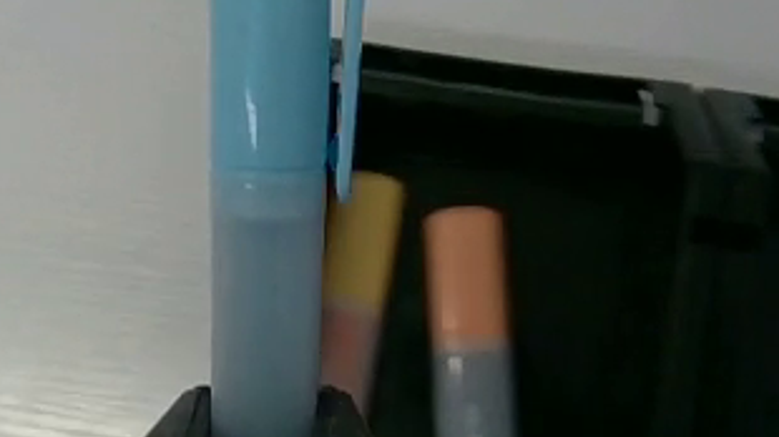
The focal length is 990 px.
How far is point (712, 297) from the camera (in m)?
0.242
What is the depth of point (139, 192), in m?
0.344
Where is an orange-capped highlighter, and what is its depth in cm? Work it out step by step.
Location: (468, 305)
Endpoints: (435, 395), (511, 390)
Size in pixels = sqrt((511 - 435)**2 + (395 - 390)**2) = 76 px
Real size ~ 2.3 cm
Depth = focal length * real size / size in pixels = 990 * 2.3 / 76 = 30.0 cm
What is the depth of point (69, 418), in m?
0.335
